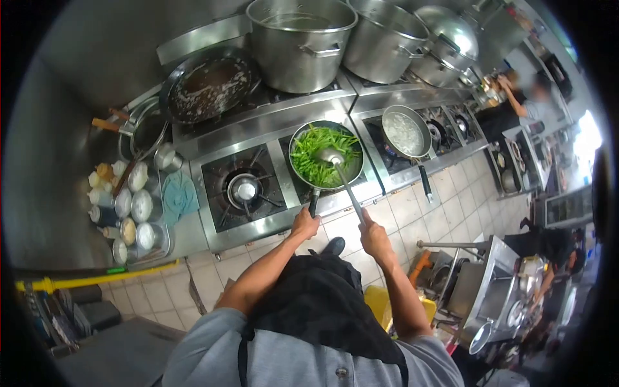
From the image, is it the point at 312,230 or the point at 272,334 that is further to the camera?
the point at 312,230

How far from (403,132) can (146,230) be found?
1230mm

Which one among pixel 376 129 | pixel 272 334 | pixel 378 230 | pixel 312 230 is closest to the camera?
pixel 272 334

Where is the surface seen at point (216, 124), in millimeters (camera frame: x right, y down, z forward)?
(-339, -258, 674)

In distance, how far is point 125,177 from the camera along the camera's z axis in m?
0.584

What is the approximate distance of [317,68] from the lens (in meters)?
0.628

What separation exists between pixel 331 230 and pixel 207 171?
3.374 feet

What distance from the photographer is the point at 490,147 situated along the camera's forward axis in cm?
160.1

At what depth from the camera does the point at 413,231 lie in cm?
153.2

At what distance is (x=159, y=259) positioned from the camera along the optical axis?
66.3 centimetres

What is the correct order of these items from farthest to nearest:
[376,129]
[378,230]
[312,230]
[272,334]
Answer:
[376,129] → [312,230] → [378,230] → [272,334]

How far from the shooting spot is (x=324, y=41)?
18.70 inches

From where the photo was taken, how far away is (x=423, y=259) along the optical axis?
130.8 cm

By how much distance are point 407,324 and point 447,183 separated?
1853 millimetres

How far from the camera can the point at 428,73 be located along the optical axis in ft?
2.500

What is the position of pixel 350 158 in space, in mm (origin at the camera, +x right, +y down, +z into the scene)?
(183, -139, 786)

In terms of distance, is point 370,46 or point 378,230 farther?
point 370,46

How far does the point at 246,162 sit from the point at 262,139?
0.397 feet

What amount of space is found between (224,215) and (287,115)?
51.6 centimetres

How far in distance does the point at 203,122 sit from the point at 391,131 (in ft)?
2.683

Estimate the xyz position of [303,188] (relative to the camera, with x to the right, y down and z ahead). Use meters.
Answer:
(-0.006, -0.016, 0.795)

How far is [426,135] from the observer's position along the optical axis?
876mm
